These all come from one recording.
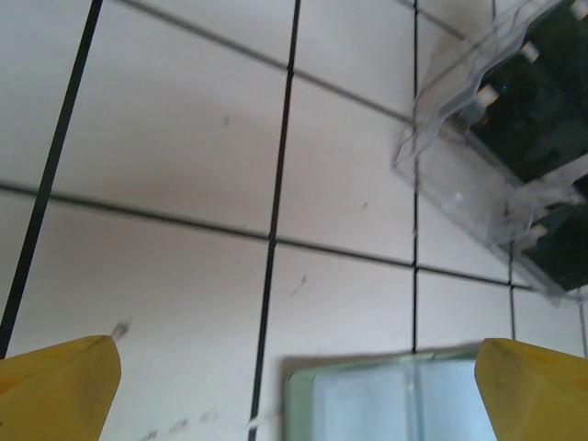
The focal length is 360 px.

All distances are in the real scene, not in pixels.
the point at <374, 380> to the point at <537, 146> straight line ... 0.174 metres
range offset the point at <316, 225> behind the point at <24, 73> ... 0.054 metres
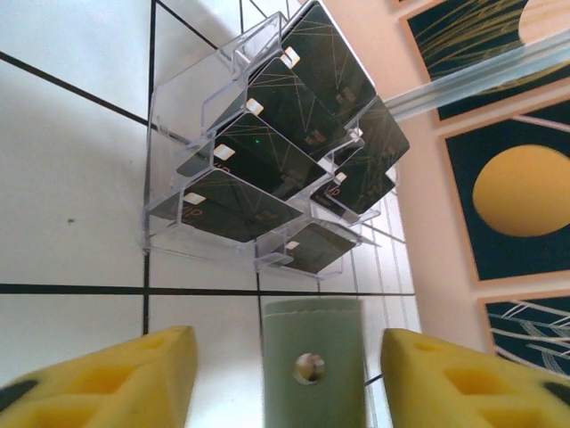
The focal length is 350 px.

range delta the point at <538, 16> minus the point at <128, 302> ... 0.434 metres
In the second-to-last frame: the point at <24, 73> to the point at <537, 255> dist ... 0.325 metres
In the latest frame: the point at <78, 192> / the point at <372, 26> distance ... 0.585 metres
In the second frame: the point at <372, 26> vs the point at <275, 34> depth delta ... 0.419 metres
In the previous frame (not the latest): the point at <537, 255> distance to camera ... 0.266 metres
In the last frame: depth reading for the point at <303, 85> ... 0.191 metres
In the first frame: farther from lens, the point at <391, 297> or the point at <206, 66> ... the point at <391, 297>
